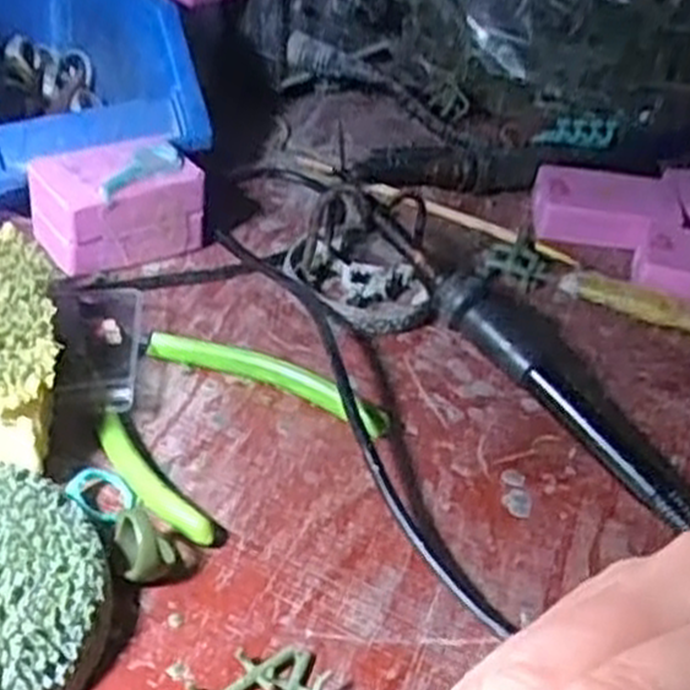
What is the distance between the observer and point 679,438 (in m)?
0.399

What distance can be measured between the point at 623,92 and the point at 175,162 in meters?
0.274

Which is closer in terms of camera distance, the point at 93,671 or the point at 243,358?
the point at 93,671

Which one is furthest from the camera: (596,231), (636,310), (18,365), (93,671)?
(596,231)

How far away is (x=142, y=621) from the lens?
289 mm

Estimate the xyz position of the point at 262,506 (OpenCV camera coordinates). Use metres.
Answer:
(-0.029, 0.058, 0.336)

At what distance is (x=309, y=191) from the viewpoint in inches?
20.55

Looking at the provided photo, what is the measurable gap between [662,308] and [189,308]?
214mm

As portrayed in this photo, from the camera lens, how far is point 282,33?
569 millimetres

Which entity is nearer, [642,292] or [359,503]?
[359,503]

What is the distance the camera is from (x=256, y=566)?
31.4cm

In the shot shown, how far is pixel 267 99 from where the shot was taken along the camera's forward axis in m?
0.572

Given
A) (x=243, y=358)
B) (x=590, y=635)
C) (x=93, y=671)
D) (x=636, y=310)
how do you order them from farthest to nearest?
(x=636, y=310), (x=243, y=358), (x=93, y=671), (x=590, y=635)

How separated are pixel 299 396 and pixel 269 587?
0.318 feet

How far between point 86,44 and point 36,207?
0.153 m

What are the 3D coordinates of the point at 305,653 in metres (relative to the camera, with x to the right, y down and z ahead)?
(-0.012, 0.095, 0.285)

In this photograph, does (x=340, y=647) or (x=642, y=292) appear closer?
(x=340, y=647)

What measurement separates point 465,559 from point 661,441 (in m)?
0.113

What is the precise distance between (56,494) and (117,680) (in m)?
0.063

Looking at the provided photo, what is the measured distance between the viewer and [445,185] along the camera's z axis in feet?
1.745

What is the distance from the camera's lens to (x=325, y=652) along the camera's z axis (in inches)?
11.37

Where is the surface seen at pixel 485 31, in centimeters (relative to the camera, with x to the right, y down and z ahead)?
(7.5, -16.8, 56.9)

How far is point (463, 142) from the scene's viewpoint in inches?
23.06
